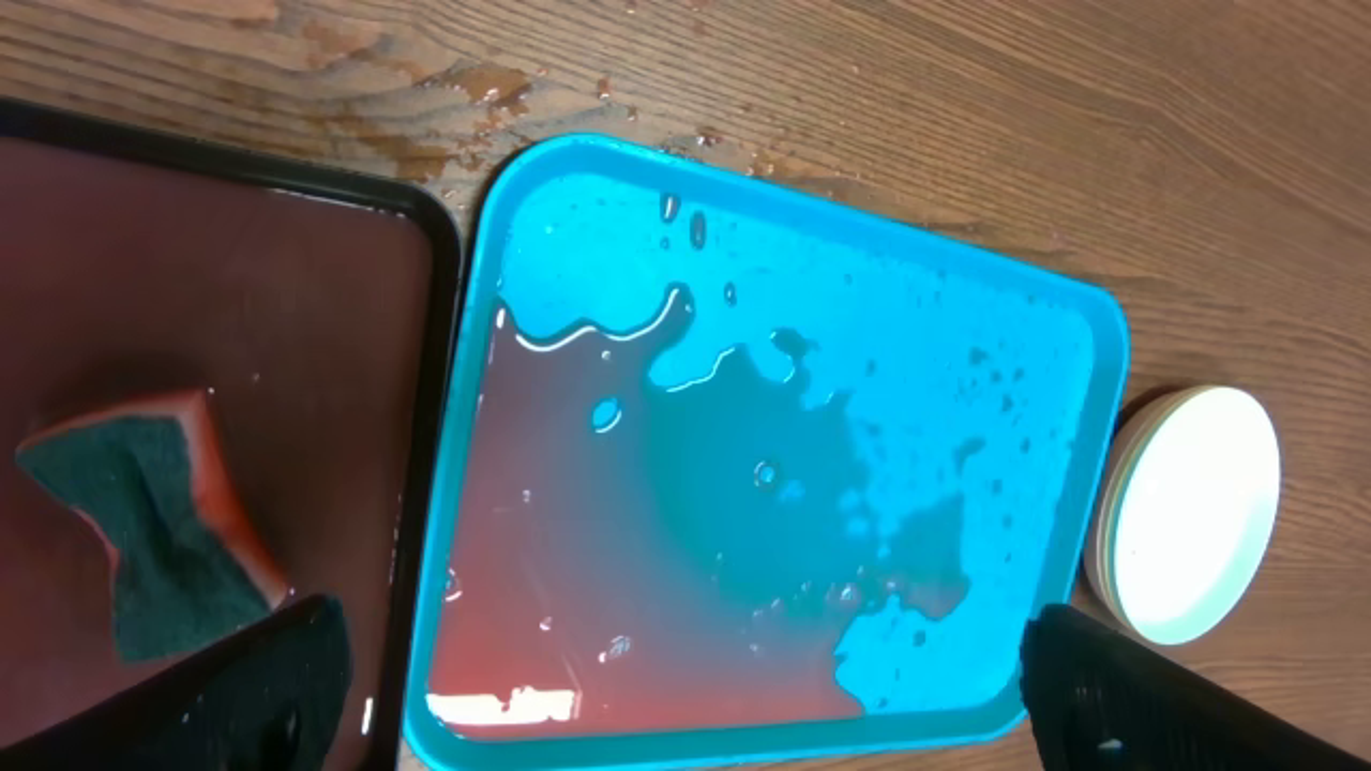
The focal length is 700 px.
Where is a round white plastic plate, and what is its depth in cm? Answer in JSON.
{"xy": [1202, 485], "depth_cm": 51.3}
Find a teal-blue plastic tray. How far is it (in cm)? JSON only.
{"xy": [782, 395], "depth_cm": 36.9}
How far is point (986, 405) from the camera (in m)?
0.426
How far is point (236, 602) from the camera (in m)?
0.260
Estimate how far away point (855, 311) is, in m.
0.378
